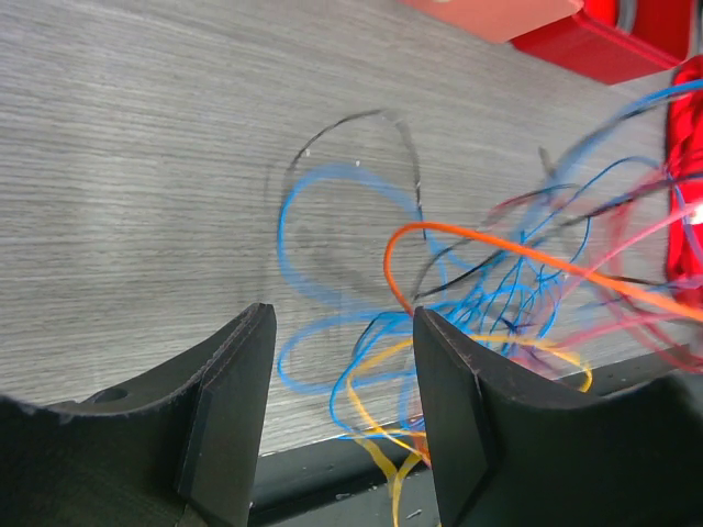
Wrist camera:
From the camera, how far is the red box located at (584,43)? Give it in cm.
32.6 cm.
gripper to the red box located at (584,43): go left or go right?
Right.
